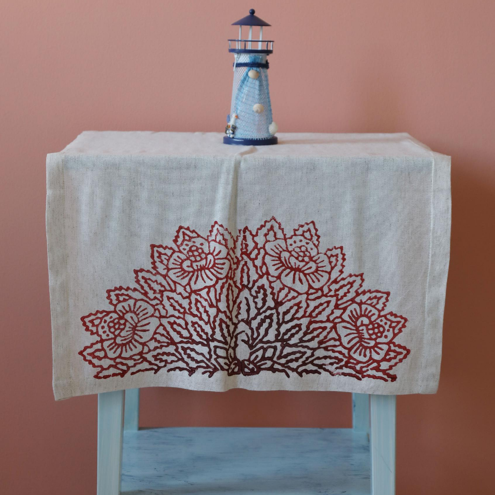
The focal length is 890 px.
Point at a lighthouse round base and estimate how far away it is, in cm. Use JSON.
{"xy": [250, 141], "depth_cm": 95.5}
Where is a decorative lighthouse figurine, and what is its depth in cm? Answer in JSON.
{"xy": [251, 88], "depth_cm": 94.8}
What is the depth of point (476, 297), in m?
1.183
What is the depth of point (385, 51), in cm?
112.2
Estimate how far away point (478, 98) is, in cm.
113.5
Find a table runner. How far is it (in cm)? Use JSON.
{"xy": [248, 262], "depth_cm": 89.1}
